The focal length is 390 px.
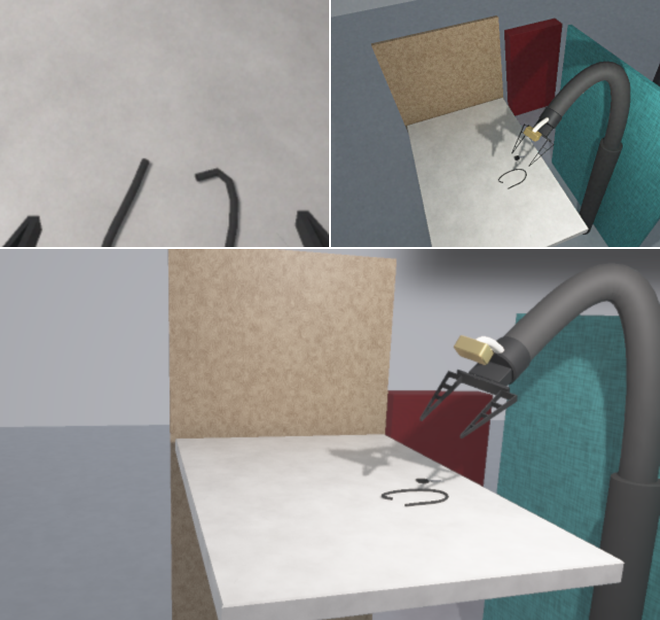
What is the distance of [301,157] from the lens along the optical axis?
0.901 feet

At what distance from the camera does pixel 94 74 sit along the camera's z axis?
0.275 meters

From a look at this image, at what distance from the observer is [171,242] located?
0.231 metres

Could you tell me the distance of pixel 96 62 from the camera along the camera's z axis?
0.280m
